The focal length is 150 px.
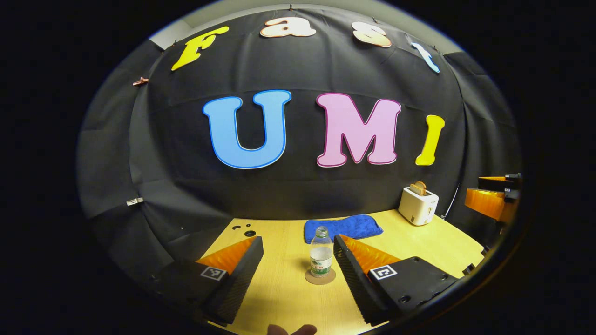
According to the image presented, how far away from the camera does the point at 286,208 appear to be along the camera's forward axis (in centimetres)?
63.7

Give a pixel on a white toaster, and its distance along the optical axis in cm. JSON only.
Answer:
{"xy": [418, 205], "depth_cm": 50.9}

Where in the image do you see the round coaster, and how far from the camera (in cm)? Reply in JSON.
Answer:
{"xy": [320, 277], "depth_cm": 34.6}

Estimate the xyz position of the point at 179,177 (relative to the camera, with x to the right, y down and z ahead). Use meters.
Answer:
(-0.549, 0.036, 0.518)

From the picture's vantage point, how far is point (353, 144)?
51.3 centimetres

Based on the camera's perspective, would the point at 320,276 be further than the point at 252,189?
No

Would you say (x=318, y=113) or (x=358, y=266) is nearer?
(x=358, y=266)

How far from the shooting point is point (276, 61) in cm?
39.4

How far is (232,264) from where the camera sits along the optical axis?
0.08 m

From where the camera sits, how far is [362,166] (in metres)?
0.56

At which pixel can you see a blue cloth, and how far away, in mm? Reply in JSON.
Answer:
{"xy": [342, 227], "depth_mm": 601}

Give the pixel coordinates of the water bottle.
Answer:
(321,253)

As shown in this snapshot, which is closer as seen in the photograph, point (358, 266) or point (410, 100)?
point (358, 266)

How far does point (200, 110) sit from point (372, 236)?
0.90m

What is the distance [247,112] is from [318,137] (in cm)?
26.2

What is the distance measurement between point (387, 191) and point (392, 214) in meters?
0.18

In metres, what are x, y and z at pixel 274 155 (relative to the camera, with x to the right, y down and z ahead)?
(-0.091, -0.060, 0.507)

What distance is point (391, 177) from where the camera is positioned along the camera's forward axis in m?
0.60

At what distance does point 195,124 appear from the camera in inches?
17.56

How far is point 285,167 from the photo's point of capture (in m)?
0.53

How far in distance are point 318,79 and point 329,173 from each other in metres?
0.39
